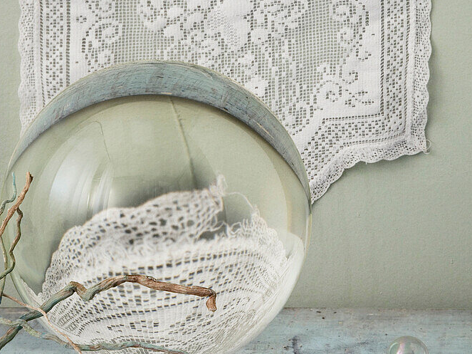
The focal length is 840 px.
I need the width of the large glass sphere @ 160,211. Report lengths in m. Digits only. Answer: 0.17
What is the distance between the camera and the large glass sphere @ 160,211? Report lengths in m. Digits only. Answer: 0.43
